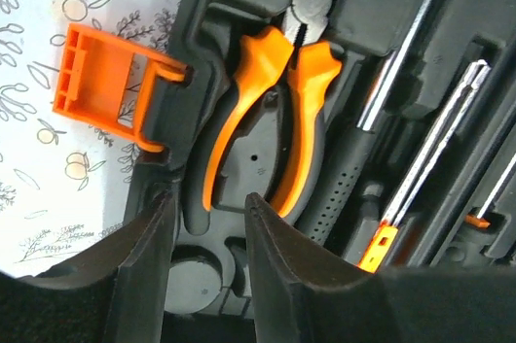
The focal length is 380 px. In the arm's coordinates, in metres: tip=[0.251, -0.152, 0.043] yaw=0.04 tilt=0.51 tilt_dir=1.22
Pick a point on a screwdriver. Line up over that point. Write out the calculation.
Screwdriver: pixel (454, 111)
Spot straight below the gripper: (204, 190)
Error right in the image ≈ 0.112 m
Error up in the image ≈ 0.028 m
Image right, in the arm's axes = (cos(yaw), sin(yaw)) = (cos(0.04), sin(0.04)) = (0.999, 0.040)
Image up, in the arm's axes = (-sin(yaw), cos(yaw)) = (-0.040, 0.999)
Move = error right × image right + error up × image up = 0.112 × (0.999, 0.040) + 0.028 × (-0.040, 0.999) = (0.111, 0.032) m
Goal = tip + move = (0.251, -0.152) + (0.111, 0.032) = (0.362, -0.120) m
Length of the move = √(0.111² + 0.032²) = 0.116 m
Lined up before the move (within 0.02 m)? 0.116 ≥ 0.02, so no
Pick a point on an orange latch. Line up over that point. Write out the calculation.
Orange latch: pixel (96, 60)
Spot straight below the gripper: (204, 190)
Error right in the image ≈ -0.038 m
Error up in the image ≈ 0.051 m
Image right, in the arm's axes = (cos(yaw), sin(yaw)) = (cos(0.04), sin(0.04)) = (0.999, 0.040)
Image up, in the arm's axes = (-sin(yaw), cos(yaw)) = (-0.040, 0.999)
Move = error right × image right + error up × image up = -0.038 × (0.999, 0.040) + 0.051 × (-0.040, 0.999) = (-0.040, 0.049) m
Goal = tip + move = (0.251, -0.152) + (-0.040, 0.049) = (0.211, -0.103) m
Length of the move = √((-0.040)² + 0.049²) = 0.063 m
Lined up before the move (within 0.02 m)? 0.063 ≥ 0.02, so no
